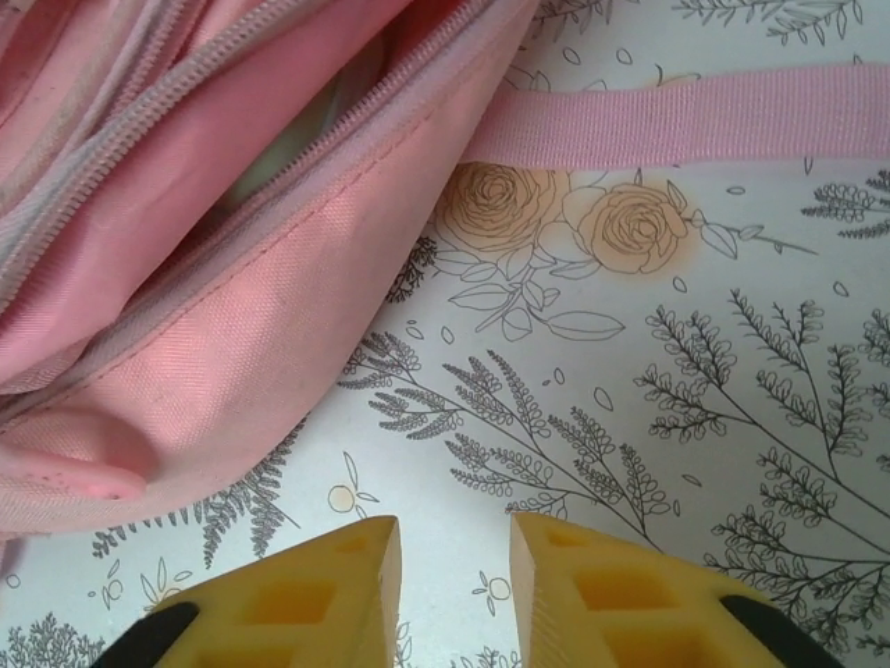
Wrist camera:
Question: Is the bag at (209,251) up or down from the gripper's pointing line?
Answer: up

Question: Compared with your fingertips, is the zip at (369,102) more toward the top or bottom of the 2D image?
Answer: top

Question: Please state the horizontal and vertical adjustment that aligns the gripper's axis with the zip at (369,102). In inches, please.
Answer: 0.7 in to the left; 2.7 in up

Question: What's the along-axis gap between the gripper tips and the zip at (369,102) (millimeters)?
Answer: about 60 mm

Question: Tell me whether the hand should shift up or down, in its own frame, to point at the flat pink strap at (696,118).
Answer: up

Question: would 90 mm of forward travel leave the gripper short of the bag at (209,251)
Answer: no

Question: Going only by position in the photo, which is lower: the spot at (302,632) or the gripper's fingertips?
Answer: the spot at (302,632)

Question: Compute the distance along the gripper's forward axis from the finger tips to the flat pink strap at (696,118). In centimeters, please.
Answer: about 9.3 cm

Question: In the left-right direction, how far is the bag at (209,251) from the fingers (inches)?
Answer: 2.1 in to the left

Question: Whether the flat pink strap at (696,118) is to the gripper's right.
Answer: yes

